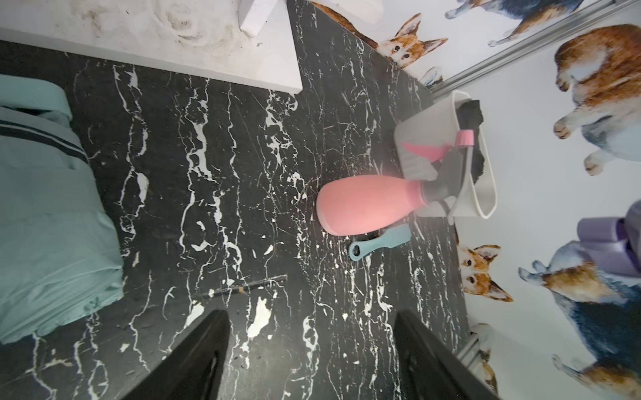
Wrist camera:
Query: How far should I advance the hand so its fingertips are level with the teal cloth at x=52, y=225? Answer in a sentence.
Result: In the gripper's forward direction, the gap from the tips to the teal cloth measures 54 mm.
Query: Test item: indicate whether the teal cloth is located left or right of the gripper. Answer in a sentence.
Result: In the photo, the teal cloth is found to the left of the gripper.
